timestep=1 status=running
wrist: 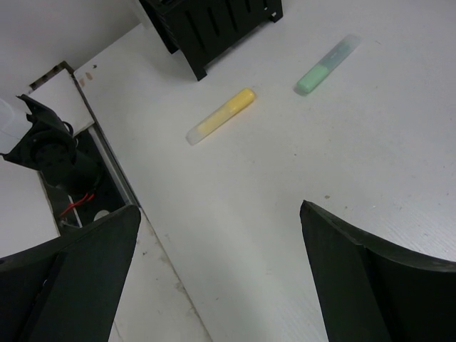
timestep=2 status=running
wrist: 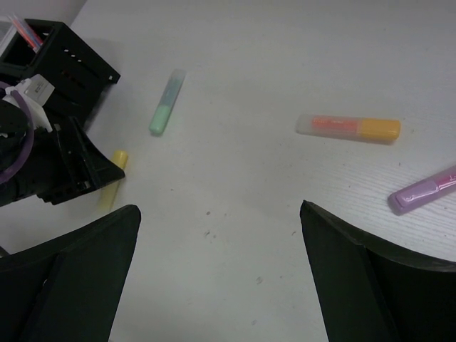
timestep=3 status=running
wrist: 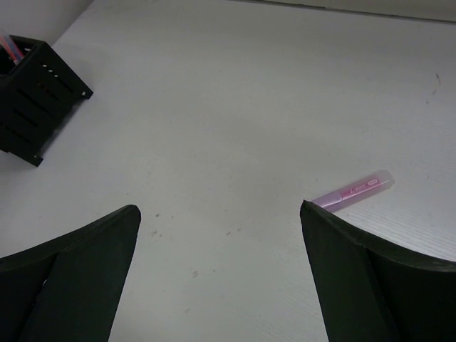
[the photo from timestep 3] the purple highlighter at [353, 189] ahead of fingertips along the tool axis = 13.6 cm
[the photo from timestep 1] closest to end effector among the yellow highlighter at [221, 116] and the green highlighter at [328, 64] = the yellow highlighter
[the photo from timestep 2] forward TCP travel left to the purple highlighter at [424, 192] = 8.9 cm
